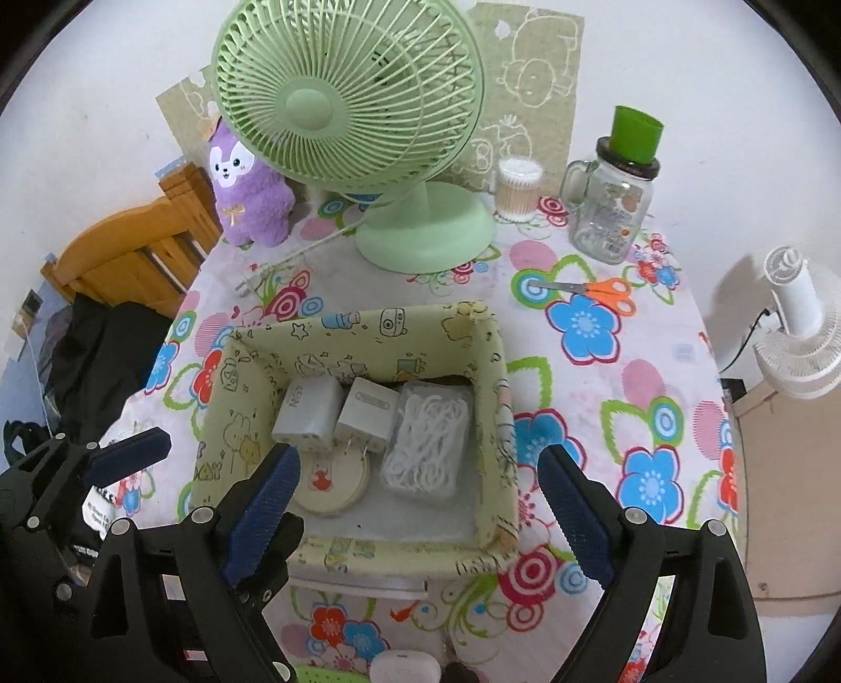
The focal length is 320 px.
The white MINGYI charger at pixel (366, 418) width? About 40 millimetres.
I'm trying to figure out if the green desk fan or the round compact at pixel (334, 480) is closer to the camera. Which? The green desk fan.
